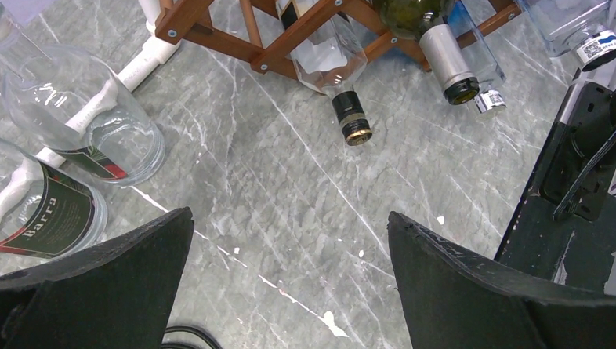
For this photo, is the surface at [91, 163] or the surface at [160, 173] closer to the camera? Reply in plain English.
The surface at [91, 163] is closest.
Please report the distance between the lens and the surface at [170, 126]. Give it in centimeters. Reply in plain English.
Roughly 43.6 cm.
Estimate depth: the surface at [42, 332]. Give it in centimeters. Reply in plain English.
It's about 6.3 cm away.
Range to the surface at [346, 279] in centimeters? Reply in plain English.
37.9 cm or so.
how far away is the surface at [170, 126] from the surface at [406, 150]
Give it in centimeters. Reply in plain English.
Roughly 30.6 cm.
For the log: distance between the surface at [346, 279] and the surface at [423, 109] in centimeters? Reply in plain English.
24.9 cm
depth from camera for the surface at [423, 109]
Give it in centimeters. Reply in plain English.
Around 46.1 cm.
